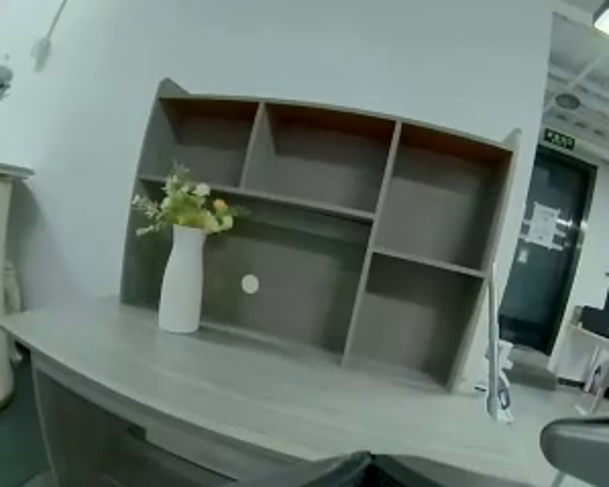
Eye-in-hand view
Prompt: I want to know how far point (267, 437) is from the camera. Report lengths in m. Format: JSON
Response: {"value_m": 0.349}

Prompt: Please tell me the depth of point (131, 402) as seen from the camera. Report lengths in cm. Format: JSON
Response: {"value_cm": 38.8}

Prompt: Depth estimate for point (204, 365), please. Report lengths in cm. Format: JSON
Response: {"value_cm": 53.4}

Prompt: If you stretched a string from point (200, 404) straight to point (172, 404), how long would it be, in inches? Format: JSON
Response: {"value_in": 1.6}

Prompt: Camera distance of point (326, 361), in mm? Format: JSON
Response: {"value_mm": 657}

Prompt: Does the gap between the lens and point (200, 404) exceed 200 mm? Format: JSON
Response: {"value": true}

